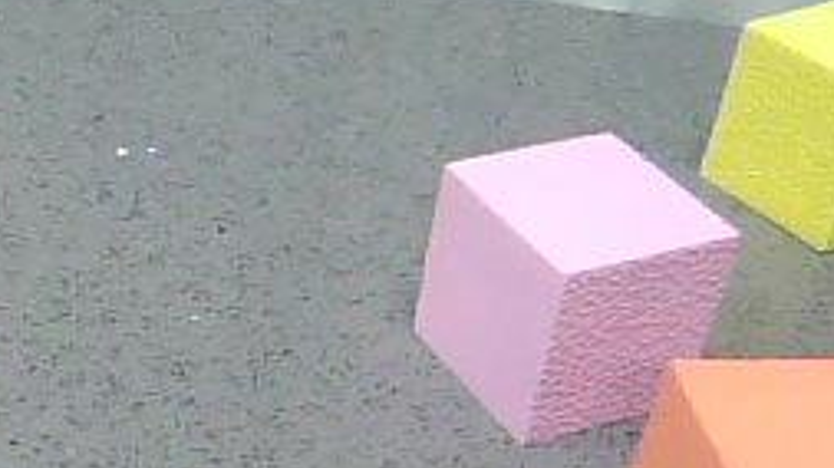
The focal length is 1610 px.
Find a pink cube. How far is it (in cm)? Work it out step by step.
Pixel: (575, 262)
Opposite edges: (463, 378), (659, 169)
Size in the image = sqrt((659 - 463)^2 + (378 - 169)^2) = 287 px
True size: about 8.2 cm
Depth = focal length * true size / size in the image = 1610 * 8.2 / 287 = 46.0 cm
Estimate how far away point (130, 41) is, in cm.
64.6
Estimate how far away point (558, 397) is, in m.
0.458
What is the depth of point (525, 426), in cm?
46.1
